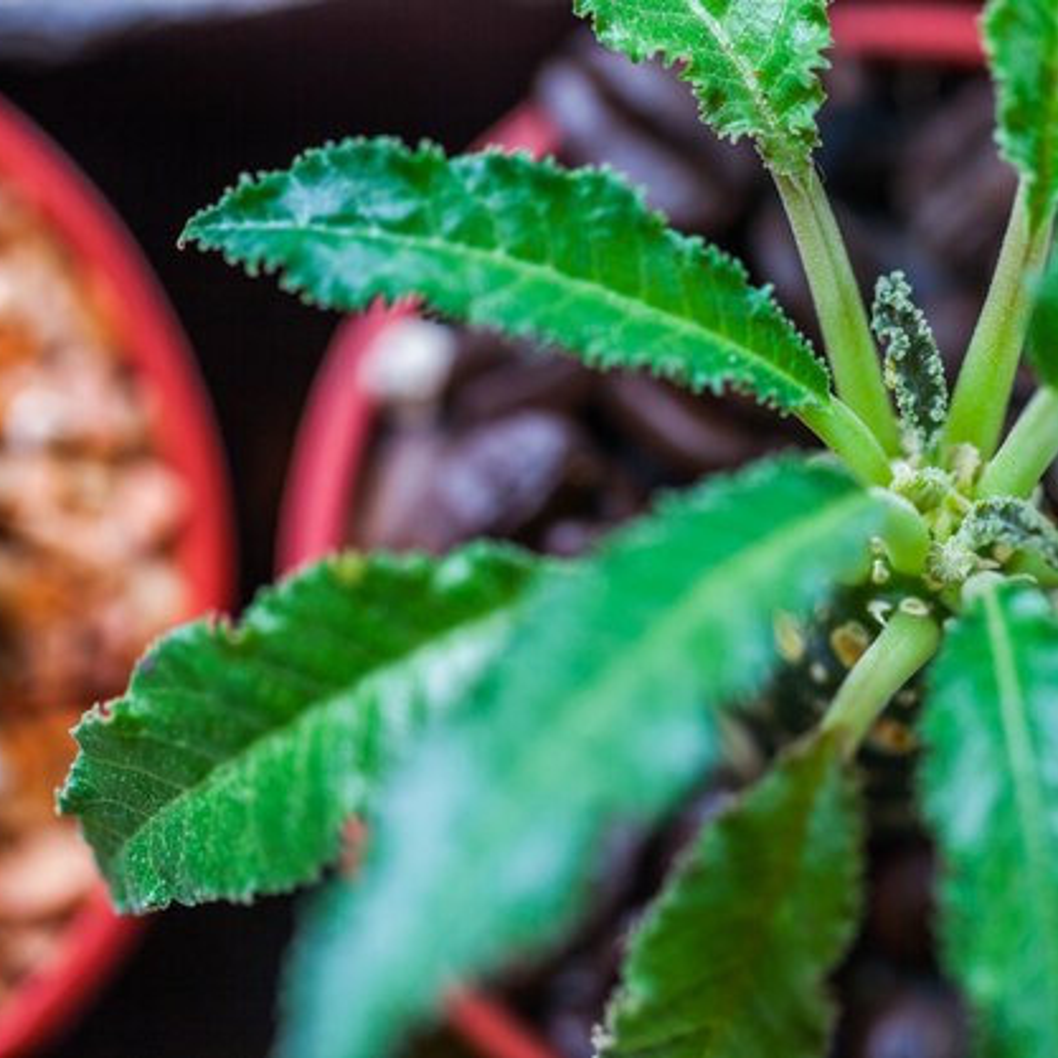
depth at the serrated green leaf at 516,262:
17.7 cm.
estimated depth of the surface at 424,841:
14.2 cm.
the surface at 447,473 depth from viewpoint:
26.0 cm.
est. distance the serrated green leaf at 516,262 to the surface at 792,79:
2.3 cm.
